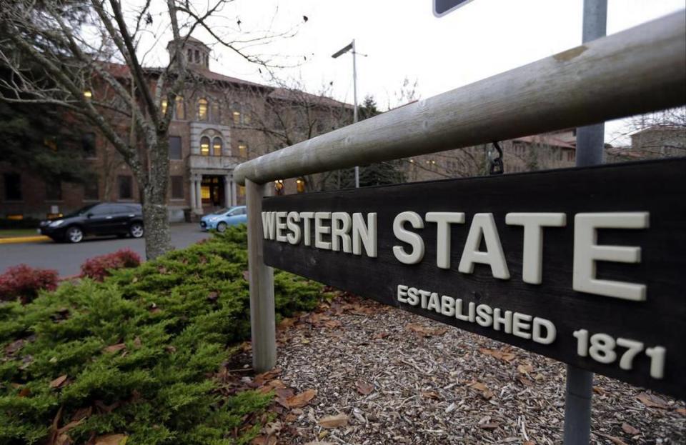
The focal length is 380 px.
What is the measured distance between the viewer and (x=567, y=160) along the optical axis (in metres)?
11.0

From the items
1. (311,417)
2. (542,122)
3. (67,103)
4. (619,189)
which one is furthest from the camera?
(67,103)

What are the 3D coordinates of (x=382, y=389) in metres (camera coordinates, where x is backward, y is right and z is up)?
(-2.48, 0.26, -1.08)

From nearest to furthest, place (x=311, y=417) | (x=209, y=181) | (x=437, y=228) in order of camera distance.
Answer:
(x=437, y=228)
(x=311, y=417)
(x=209, y=181)

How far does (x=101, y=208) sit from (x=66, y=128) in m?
8.54

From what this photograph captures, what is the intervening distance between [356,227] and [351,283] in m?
0.29

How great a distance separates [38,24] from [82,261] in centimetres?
641

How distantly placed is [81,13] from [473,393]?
26.2 feet

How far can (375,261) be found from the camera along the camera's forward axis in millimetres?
1692

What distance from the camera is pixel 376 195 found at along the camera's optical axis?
1.65 metres

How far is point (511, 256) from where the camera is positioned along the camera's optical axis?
1.12 meters

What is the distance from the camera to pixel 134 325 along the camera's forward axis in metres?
2.64

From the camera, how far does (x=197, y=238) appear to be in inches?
642

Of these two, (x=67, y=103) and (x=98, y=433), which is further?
(x=67, y=103)

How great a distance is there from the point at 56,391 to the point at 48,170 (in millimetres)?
21780

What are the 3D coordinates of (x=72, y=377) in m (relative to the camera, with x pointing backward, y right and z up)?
(-2.11, -1.49, -0.85)

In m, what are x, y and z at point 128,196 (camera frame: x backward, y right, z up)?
(-27.59, -15.47, 1.90)

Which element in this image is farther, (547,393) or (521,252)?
(547,393)

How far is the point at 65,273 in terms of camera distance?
8.69m

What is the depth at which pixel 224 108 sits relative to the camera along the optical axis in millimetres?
9133

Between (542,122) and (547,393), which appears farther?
(547,393)

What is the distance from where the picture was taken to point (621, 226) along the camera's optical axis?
868mm

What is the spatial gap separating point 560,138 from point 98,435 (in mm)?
11531
